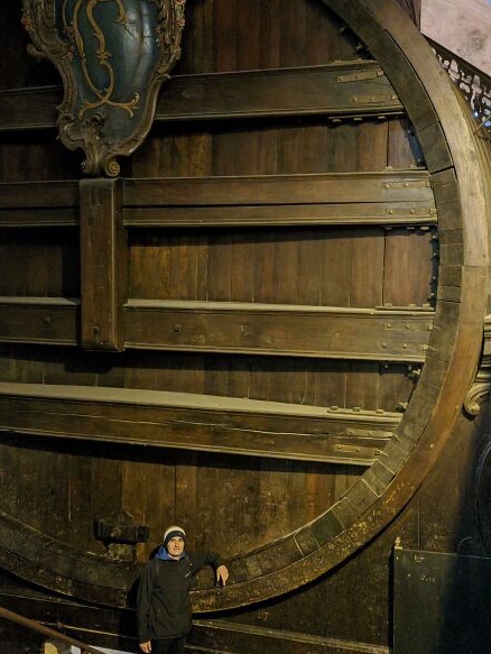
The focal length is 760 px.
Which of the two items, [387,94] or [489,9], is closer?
[387,94]

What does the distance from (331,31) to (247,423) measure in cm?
174

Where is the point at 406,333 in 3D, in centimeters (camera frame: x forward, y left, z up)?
(322, -67, -3)

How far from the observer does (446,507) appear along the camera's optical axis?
3343mm

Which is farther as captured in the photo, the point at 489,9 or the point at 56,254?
the point at 489,9

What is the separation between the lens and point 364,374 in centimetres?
336

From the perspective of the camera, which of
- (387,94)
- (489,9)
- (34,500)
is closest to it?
(387,94)

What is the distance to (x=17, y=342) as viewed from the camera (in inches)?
144

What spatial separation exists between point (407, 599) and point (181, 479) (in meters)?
1.13

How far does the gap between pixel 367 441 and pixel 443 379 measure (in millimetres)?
425

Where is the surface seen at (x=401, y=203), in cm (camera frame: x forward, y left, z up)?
(319, -65, 52)

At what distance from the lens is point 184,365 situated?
359 cm

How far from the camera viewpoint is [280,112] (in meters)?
3.25

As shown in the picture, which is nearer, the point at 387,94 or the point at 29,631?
the point at 387,94

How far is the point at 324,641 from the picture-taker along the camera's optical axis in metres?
3.49

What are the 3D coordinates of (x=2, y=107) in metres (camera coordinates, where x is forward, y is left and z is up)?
(3.57, 1.17, 1.06)

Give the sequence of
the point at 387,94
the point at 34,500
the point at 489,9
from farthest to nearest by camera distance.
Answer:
the point at 489,9 → the point at 34,500 → the point at 387,94

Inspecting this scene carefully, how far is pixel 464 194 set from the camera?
3085mm

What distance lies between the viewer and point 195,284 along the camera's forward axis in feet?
11.6

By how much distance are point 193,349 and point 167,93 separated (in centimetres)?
116

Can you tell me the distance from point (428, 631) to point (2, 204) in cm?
274

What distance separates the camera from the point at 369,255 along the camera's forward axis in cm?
330

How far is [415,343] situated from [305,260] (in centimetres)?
60
